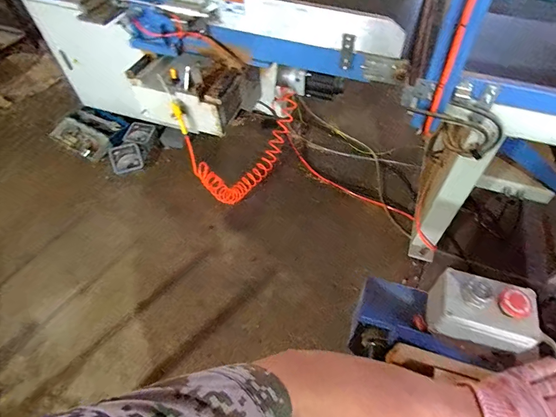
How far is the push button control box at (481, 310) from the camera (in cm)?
49.7
